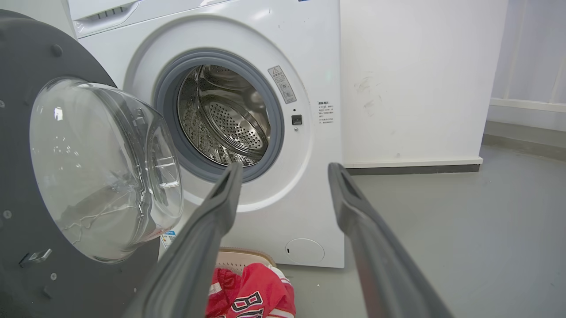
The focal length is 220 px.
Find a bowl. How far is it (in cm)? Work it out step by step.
Pixel: (101, 168)
Edges: (70, 77), (138, 246)
Size in pixels = sqrt((138 - 70)**2 + (246 - 77)**2) = 182 px
Real size ~ 26.4 cm
Distance = focal length * real size / size in pixels = 220 * 26.4 / 182 = 31.9 cm
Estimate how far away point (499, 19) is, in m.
0.763
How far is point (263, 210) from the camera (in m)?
0.595
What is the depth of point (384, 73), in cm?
93.6
